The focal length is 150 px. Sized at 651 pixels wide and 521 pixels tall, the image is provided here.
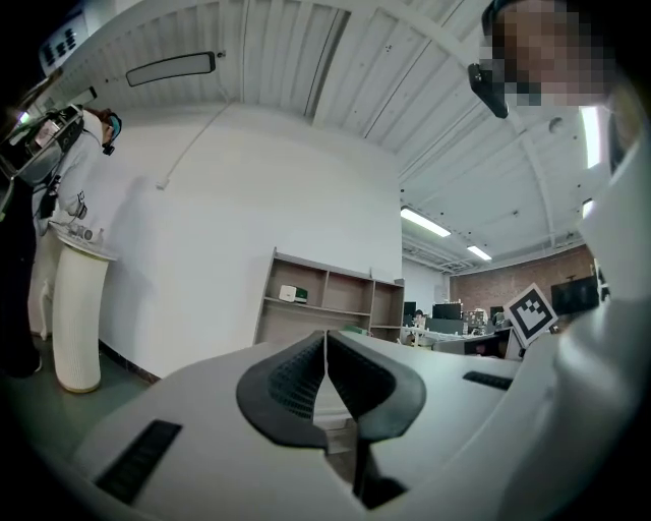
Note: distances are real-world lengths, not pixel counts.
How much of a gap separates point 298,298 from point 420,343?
10.812 feet

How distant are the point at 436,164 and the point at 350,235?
1765mm

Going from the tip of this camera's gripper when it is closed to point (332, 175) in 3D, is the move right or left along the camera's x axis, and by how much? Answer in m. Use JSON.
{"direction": "right", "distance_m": 0.051}

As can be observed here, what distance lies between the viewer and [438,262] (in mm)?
4488

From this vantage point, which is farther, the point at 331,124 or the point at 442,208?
the point at 442,208

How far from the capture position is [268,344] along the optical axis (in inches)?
3.34

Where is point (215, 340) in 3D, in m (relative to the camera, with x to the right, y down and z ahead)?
(-0.614, 0.457, 0.694)

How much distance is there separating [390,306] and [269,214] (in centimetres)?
107.1

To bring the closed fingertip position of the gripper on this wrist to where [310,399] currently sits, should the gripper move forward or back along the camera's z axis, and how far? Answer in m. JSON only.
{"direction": "back", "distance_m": 0.027}

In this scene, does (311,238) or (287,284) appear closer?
(287,284)

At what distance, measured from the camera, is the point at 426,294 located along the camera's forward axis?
4486mm

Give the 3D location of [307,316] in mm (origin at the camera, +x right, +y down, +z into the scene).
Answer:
(-103, 347, 881)

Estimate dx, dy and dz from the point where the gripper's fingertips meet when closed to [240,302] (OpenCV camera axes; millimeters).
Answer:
(-485, 195, 678)

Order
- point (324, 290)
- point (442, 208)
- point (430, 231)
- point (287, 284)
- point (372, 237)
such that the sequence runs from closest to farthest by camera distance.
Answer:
point (324, 290), point (287, 284), point (372, 237), point (442, 208), point (430, 231)

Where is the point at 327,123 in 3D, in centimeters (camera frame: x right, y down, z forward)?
(2.3, -149.8, 137.4)

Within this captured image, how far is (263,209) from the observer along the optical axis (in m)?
0.952

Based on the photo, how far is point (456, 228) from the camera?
9.061 feet

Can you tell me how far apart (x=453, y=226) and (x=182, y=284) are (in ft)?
13.873

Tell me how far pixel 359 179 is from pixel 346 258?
2.525 feet

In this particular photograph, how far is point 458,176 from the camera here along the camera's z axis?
1.612m

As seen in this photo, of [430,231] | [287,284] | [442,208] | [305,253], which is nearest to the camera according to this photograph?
[287,284]

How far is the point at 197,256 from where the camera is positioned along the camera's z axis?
762 mm

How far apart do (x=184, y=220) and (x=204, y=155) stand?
0.589 meters

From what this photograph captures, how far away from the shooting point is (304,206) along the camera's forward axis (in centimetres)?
104.6

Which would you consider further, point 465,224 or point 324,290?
point 465,224

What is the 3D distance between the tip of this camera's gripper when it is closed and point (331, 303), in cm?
86.0

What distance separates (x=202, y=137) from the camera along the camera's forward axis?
91.1 centimetres
